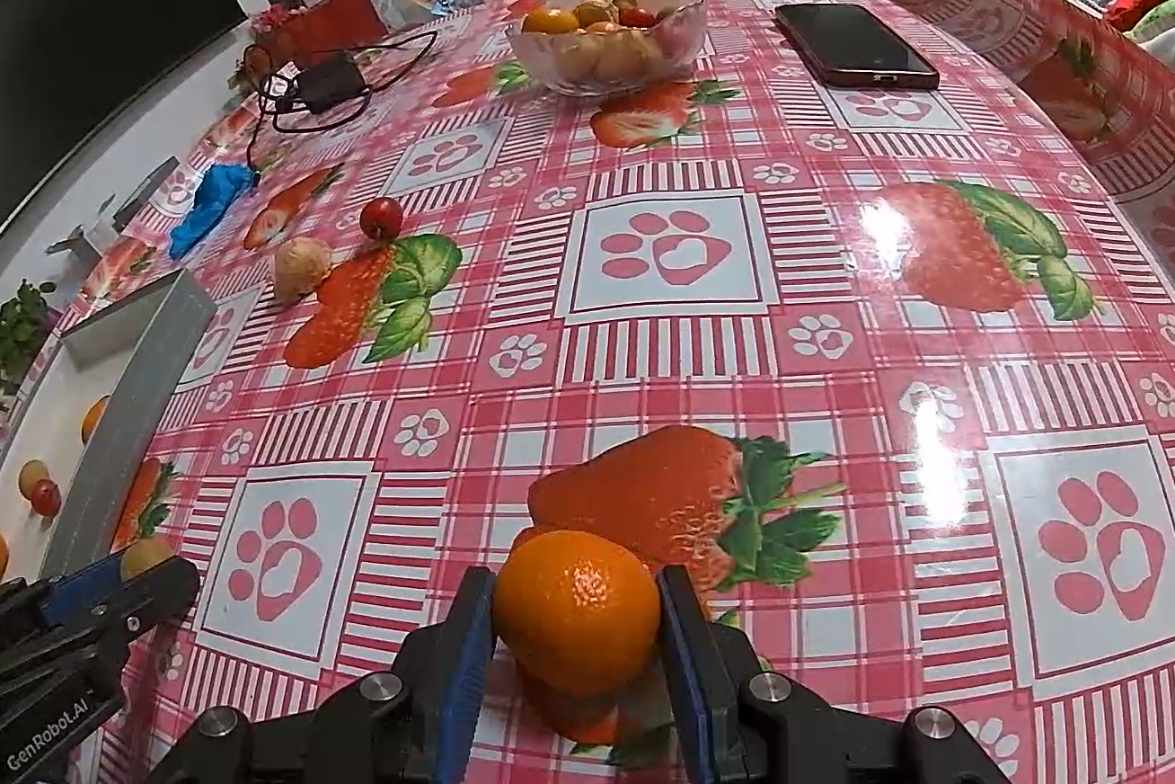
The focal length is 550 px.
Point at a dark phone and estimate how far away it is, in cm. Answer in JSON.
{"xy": [842, 41], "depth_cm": 25.3}
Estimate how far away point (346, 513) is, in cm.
16.6
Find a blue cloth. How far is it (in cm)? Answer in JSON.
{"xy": [223, 183], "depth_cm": 36.8}
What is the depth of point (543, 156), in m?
0.255
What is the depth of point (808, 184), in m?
0.194
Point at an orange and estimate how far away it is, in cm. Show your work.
Position in the image: (578, 605)
Edge pixels: (497, 583), (654, 641)
Span in pixels = √((654 - 497)² + (641 - 583)²) = 167 px
True span ≈ 3.3 cm
Distance from the camera = focal length × true span / span in pixels = 550 × 3.3 / 167 = 10.9 cm
